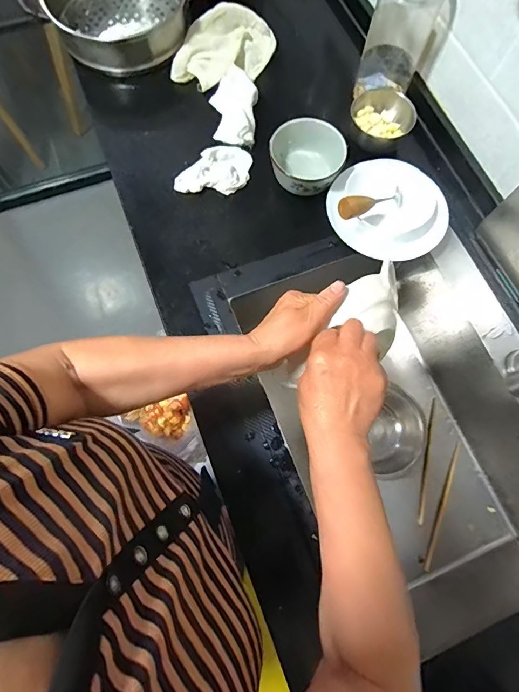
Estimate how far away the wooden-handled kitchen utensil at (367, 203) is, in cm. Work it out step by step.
Edge pixels: (337, 210), (401, 195)
Physical span ≈ 10.3 cm
Span in pixels = √((401 - 337)² + (210 - 195)²) = 66 px
Focal length ≈ 390 px
Distance from the camera = focal length · physical span / span in pixels = 390 · 10.3 / 66 = 60.9 cm
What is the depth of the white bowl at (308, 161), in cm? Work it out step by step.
Edge pixels: (269, 152), (348, 152)
Physical span ≈ 13.4 cm
Span in pixels = 348 - 269 = 79 px
Distance from the camera = focal length · physical span / span in pixels = 390 · 13.4 / 79 = 66.2 cm
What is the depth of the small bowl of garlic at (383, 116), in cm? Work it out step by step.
Edge pixels: (350, 116), (417, 116)
Physical span ≈ 11.5 cm
Span in pixels = 417 - 350 = 67 px
Distance from the camera = focal length · physical span / span in pixels = 390 · 11.5 / 67 = 66.9 cm
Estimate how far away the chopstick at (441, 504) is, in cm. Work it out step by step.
Edge pixels: (457, 445), (424, 571)
Physical span ≈ 23.3 cm
Span in pixels = √((457 - 424)² + (571 - 445)²) = 130 px
Distance from the camera = focal length · physical span / span in pixels = 390 · 23.3 / 130 = 69.9 cm
